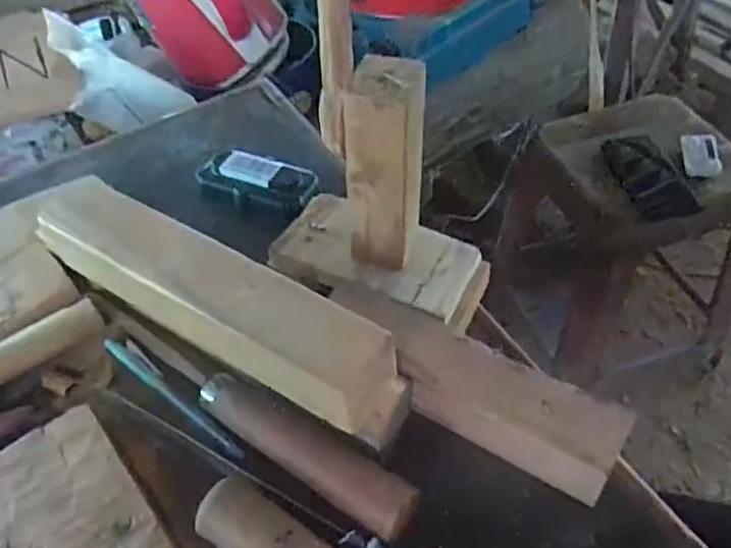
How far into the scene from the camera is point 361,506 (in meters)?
0.344

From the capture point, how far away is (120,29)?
91.4 centimetres

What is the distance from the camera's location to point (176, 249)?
1.237ft

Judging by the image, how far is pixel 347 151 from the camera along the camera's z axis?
368 millimetres

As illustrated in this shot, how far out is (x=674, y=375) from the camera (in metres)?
1.136

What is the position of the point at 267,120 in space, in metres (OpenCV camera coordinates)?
(-0.096, -0.150, 0.621)

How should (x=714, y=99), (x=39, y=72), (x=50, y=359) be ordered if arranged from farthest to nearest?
(x=714, y=99) → (x=39, y=72) → (x=50, y=359)

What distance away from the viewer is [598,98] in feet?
3.794

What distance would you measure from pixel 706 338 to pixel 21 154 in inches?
43.37

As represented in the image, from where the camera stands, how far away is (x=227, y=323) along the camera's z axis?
0.344 m

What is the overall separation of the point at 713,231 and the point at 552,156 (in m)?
0.284

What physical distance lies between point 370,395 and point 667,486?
0.971 meters

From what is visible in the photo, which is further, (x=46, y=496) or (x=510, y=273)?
(x=510, y=273)

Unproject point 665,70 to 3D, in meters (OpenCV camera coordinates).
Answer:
(0.699, -0.475, 1.484)

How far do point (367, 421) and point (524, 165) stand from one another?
82.0 centimetres

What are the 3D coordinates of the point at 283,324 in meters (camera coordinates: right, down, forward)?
(-0.044, 0.027, 0.344)

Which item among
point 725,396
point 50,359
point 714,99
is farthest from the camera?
point 714,99

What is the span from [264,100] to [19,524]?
1.454 ft

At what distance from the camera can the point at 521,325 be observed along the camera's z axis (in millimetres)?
1162

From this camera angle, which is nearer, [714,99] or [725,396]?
[725,396]

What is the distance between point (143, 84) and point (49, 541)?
0.533 meters

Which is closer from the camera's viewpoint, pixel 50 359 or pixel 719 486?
pixel 50 359

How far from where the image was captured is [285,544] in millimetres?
320
